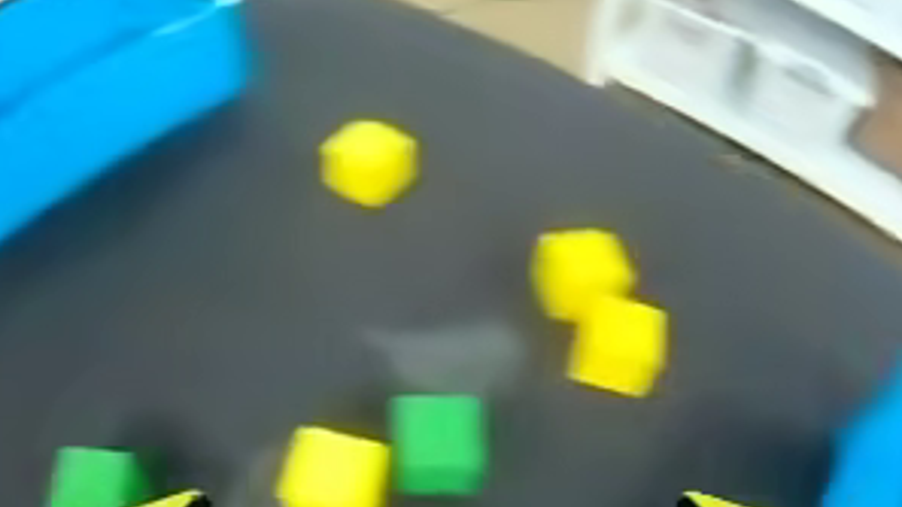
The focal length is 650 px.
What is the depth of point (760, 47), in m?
1.273
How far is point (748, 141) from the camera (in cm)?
141.8
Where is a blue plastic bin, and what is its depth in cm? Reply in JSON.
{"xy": [126, 28], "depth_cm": 44.5}
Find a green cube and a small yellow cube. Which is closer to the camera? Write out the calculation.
Green cube: at (435, 429), depth ~ 23.7 cm
Small yellow cube: at (618, 353), depth ~ 27.1 cm
Compare the depths: 23.7 < 27.1
Closer: green cube
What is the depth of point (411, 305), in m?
0.310
